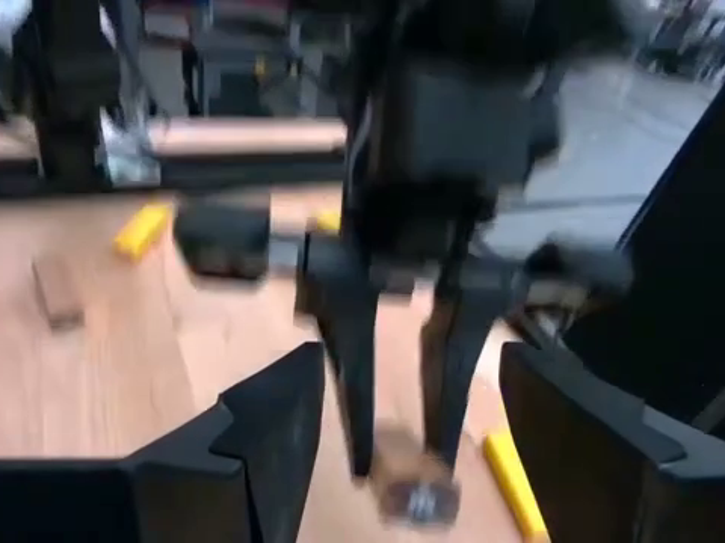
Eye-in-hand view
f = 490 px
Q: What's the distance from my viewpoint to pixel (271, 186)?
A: Estimated at 59.1 centimetres.
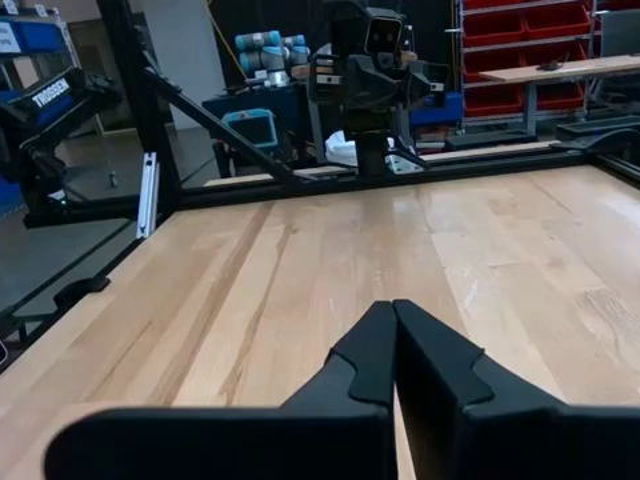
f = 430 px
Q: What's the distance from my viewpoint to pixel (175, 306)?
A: Estimated at 46.7 centimetres.
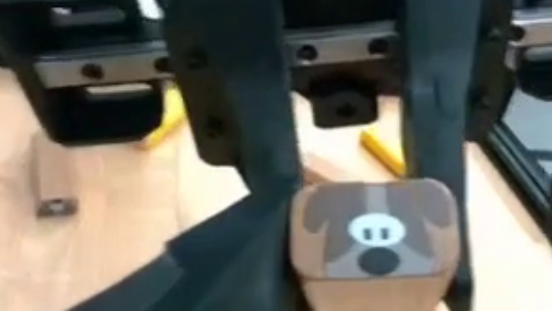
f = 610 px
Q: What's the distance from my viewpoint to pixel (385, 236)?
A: Estimated at 9.0 centimetres.
